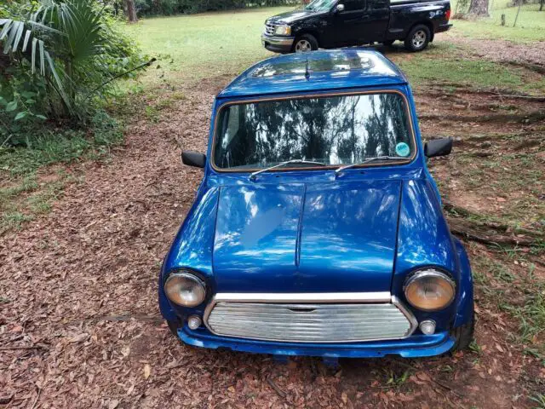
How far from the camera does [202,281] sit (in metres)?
2.11

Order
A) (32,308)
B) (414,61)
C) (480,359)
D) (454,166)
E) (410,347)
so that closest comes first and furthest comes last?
1. (410,347)
2. (480,359)
3. (32,308)
4. (454,166)
5. (414,61)

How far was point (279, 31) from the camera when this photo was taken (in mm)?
9906

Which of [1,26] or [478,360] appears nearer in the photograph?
[478,360]

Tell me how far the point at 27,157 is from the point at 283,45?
680 cm

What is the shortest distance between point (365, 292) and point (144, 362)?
1693 mm

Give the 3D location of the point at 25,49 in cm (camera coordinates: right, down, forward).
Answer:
(-319, -200, 488)

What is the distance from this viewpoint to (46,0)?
17.0 feet

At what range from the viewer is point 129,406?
2.39 m

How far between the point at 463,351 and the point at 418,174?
1219 mm

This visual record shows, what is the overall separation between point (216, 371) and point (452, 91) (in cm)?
707

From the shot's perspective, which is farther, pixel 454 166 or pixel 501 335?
pixel 454 166

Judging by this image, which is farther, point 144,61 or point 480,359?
point 144,61

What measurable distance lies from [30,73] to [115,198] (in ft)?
8.93

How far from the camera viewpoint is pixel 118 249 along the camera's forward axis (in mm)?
3896

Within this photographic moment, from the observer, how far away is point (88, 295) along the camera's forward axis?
10.9 feet

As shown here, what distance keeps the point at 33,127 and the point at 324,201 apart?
18.8 feet

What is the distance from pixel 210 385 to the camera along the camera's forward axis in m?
2.47

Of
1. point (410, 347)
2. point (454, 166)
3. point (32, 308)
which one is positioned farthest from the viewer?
point (454, 166)

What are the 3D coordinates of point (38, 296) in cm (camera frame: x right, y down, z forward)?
(-206, 81, 333)

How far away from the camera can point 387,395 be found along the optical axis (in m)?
2.30

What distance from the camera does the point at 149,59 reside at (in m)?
10.9

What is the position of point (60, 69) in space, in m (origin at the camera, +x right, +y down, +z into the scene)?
(-3.21, -2.04, 5.70)
